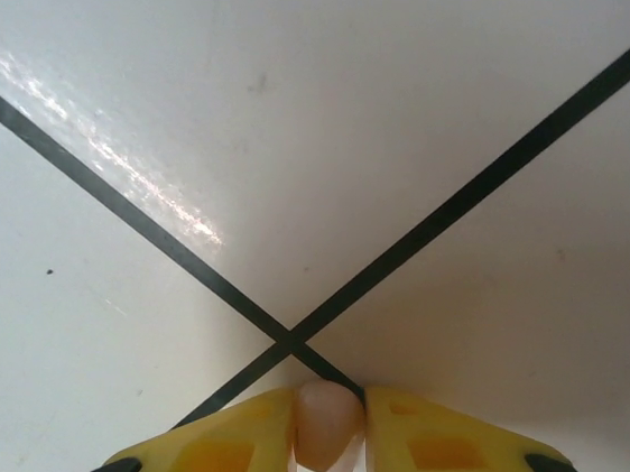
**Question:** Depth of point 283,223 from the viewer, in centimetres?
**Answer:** around 7.6 cm

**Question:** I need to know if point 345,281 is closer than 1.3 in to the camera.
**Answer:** nope

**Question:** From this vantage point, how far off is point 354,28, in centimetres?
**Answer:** around 6.2 cm

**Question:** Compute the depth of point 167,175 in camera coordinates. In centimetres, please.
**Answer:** around 7.4 cm

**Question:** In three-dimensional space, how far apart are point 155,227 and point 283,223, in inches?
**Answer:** around 0.9 in

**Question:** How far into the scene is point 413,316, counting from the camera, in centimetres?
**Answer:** around 8.2 cm

